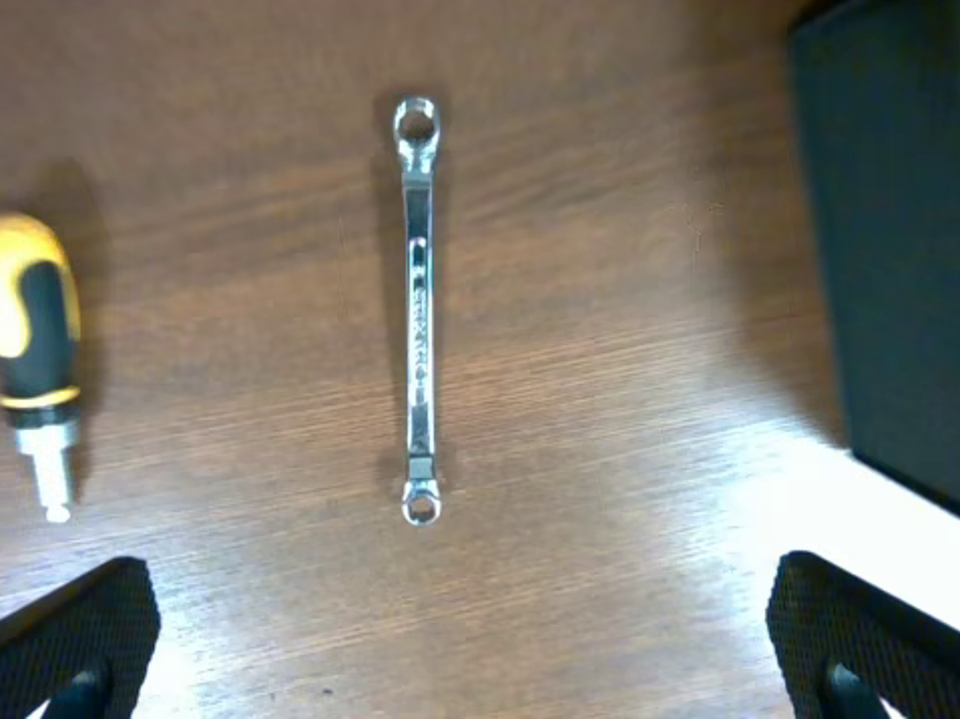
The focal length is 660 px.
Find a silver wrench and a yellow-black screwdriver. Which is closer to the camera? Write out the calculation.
Silver wrench: at (414, 115), depth ≈ 24.7 cm
Yellow-black screwdriver: at (27, 294), depth ≈ 22.2 cm
Compare the depths: 22.2 < 24.7
Closer to the camera: yellow-black screwdriver
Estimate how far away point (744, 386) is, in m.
0.281
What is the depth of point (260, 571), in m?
0.281
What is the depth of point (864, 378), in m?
0.257
